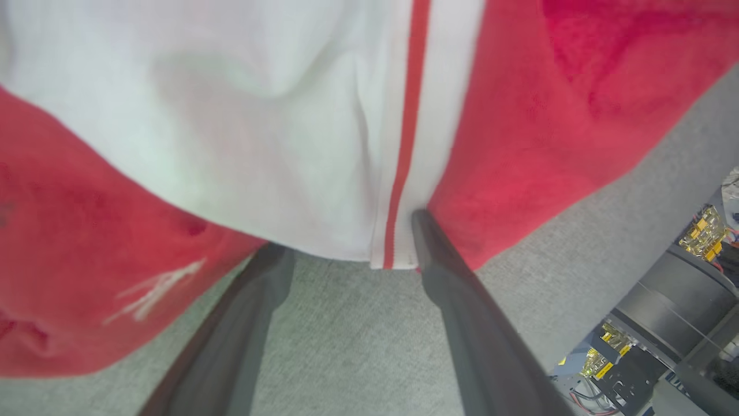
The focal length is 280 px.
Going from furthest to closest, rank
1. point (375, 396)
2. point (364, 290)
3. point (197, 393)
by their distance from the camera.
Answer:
point (375, 396) > point (364, 290) > point (197, 393)

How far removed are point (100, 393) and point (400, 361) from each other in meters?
0.11

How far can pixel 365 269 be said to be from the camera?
9.7 cm

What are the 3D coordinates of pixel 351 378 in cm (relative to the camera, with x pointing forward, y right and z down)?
(11.3, -0.7, 7.3)

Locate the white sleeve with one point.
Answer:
(231, 115)

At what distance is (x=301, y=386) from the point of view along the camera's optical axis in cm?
10.9

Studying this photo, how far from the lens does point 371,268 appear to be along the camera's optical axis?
0.10 meters

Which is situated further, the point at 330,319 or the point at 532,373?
the point at 330,319

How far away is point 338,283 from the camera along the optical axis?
9.6cm

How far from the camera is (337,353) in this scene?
0.11 meters

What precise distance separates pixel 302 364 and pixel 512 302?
98mm

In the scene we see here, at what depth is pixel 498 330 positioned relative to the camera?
0.06 meters

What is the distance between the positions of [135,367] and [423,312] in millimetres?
105

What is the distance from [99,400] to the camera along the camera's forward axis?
0.10m

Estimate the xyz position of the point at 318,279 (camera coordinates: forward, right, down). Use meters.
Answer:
(0.095, -0.016, 0.027)

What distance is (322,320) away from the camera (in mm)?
100

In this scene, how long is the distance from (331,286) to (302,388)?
0.160ft

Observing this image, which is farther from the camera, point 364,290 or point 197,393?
point 364,290
